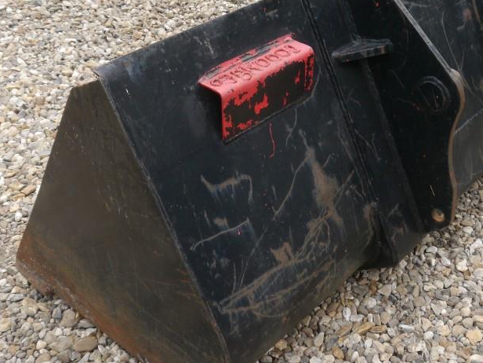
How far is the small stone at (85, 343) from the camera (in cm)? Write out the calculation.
Edge pixels: (73, 348), (97, 340)
True size ≈ 6.2 cm
Size in the image = √((97 − 73)² + (348 − 340)²) = 25 px
Focal length ≈ 650 px
Distance from the camera = focal length × true size / size in the image = 650 × 6.2 / 25 = 161.2 cm
